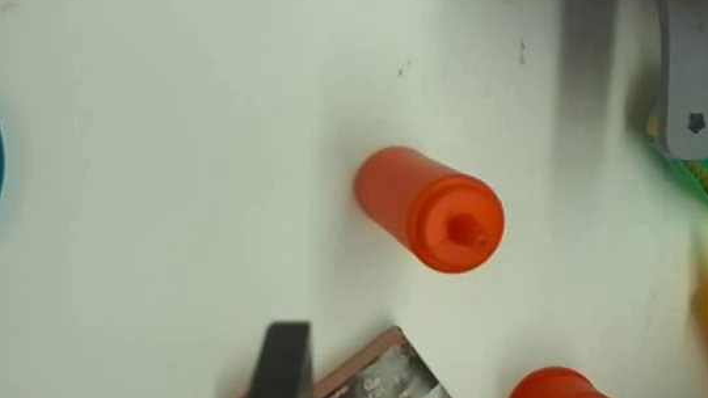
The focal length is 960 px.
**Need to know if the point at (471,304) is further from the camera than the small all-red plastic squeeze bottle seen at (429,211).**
yes

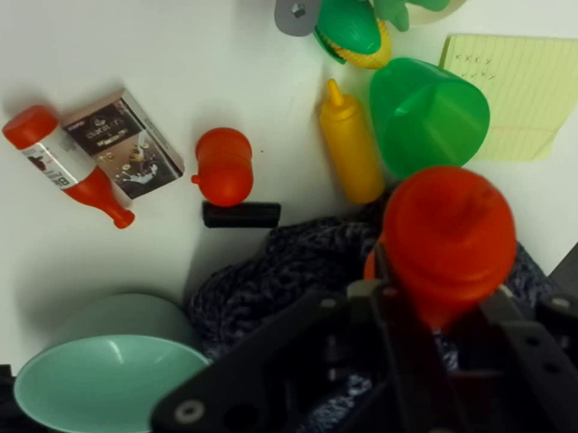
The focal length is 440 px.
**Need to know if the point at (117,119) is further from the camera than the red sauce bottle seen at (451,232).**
yes

